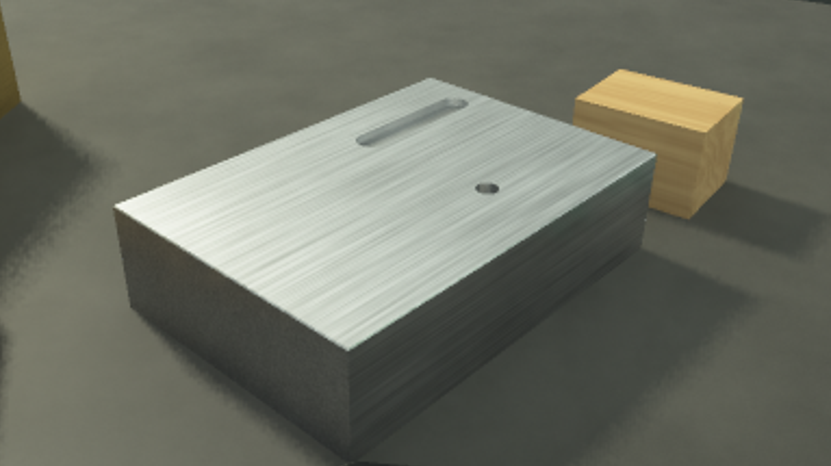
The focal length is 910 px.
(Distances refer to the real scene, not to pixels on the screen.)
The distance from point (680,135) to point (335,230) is 0.17 m.
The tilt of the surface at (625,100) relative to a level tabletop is 2 deg.
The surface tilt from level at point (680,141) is 90 deg.
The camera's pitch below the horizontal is 31 deg.
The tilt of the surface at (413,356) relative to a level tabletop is 90 deg.
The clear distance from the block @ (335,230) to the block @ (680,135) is 0.03 m.
